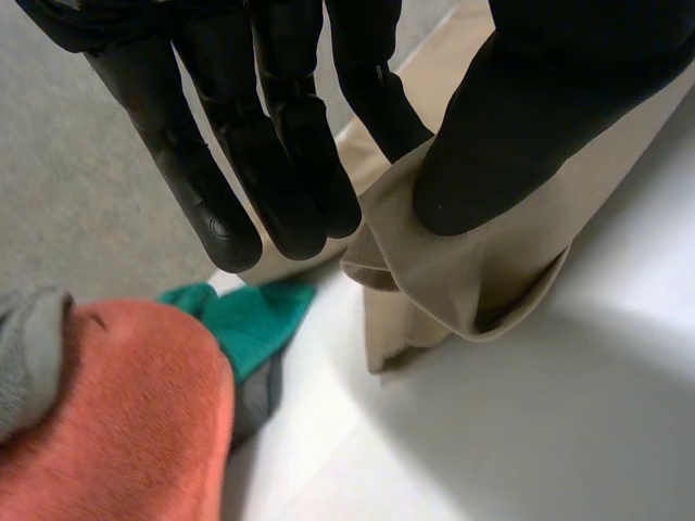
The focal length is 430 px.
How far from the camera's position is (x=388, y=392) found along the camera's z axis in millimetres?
211

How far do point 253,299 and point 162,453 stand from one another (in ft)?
0.474

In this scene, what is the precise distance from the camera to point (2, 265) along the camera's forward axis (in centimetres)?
59.7

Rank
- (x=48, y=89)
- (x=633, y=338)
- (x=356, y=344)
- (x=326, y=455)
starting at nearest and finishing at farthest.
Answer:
(x=633, y=338)
(x=326, y=455)
(x=356, y=344)
(x=48, y=89)

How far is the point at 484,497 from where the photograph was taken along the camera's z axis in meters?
0.147

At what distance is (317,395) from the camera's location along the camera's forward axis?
0.249m

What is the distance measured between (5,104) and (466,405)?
0.692 meters

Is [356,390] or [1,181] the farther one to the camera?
[1,181]

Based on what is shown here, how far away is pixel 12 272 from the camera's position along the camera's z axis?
0.604 metres

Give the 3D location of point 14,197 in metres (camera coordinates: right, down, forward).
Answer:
(-0.464, -0.094, 0.587)

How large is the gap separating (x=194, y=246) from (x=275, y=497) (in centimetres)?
53.6

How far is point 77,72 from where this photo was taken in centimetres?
58.4

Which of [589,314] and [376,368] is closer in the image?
[589,314]

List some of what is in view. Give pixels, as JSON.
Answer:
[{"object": "tan cloth", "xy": [467, 270]}]

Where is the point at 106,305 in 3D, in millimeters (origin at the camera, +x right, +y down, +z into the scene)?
(-167, 29, 293)

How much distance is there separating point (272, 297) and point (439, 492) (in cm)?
21.3

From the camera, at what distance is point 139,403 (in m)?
0.227

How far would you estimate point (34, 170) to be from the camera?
1.931 ft
